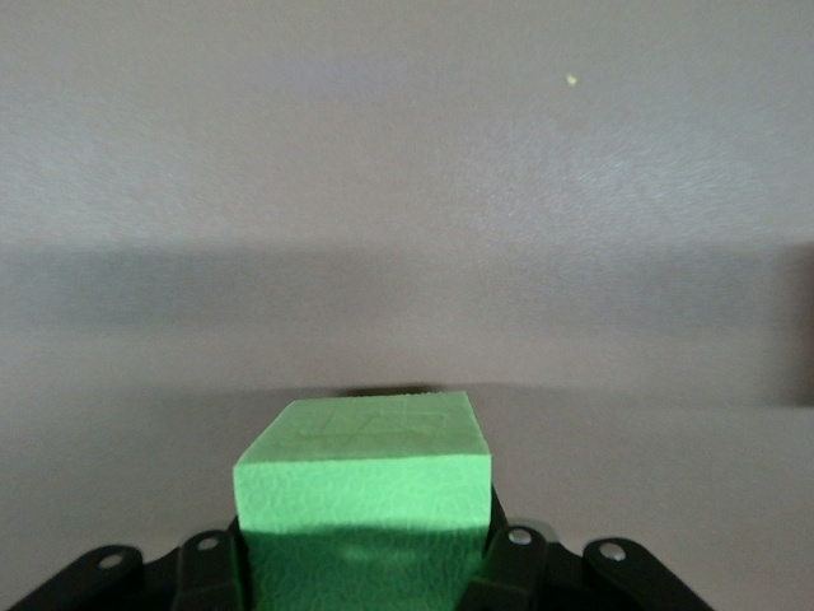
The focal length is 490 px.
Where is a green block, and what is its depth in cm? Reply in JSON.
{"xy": [363, 495], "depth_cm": 11.3}
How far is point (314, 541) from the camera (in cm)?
11.4
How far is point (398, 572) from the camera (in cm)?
11.5
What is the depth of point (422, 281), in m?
0.186
